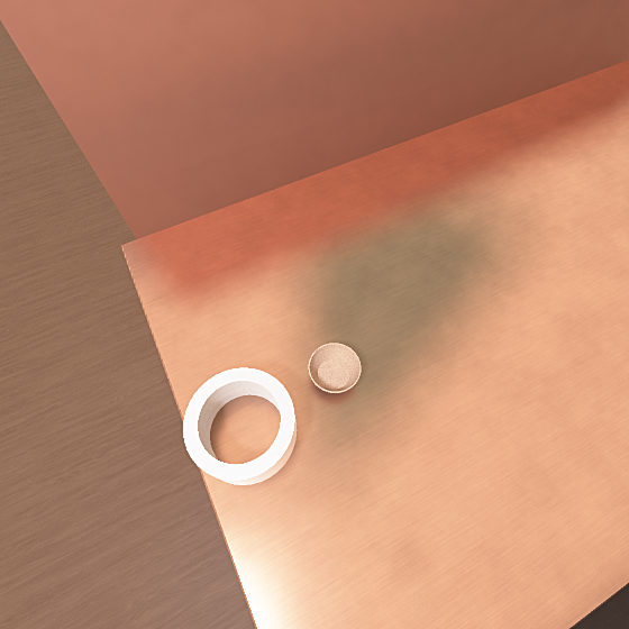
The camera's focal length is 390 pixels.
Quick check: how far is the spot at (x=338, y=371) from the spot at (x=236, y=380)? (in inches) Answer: 5 inches.
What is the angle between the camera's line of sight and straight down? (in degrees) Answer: 28 deg.
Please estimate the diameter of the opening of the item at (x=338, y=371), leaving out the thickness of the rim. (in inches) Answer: 2 inches.
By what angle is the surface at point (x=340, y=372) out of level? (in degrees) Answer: 0 deg.
